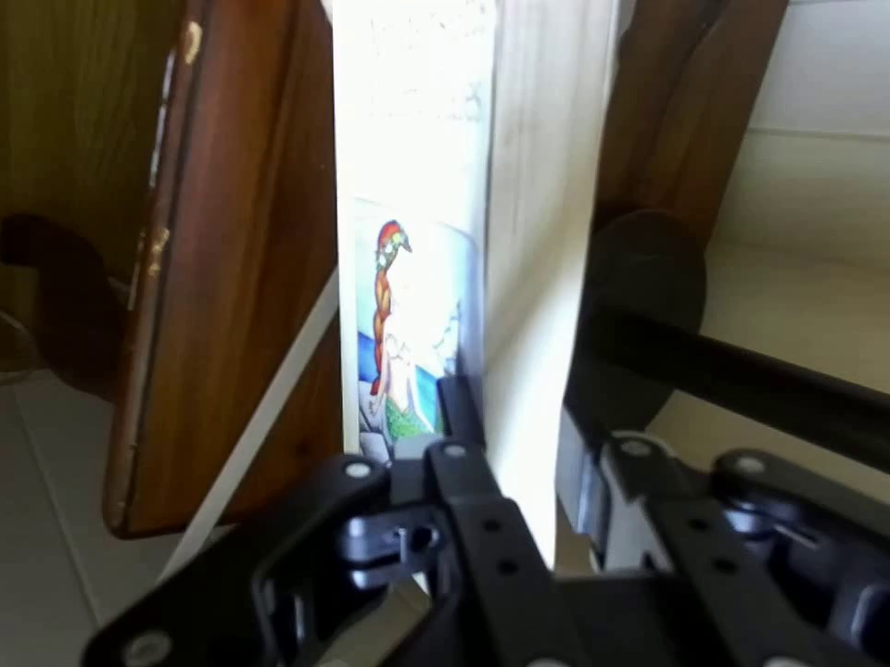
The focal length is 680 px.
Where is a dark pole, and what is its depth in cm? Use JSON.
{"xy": [774, 389], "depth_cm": 31.1}
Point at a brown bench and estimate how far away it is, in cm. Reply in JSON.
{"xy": [236, 279], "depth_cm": 27.8}
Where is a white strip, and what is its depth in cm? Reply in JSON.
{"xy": [264, 409], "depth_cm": 30.0}
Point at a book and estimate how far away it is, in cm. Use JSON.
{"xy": [413, 287], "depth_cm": 16.9}
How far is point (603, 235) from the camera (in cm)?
35.5
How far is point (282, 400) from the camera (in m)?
0.304
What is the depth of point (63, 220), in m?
0.708
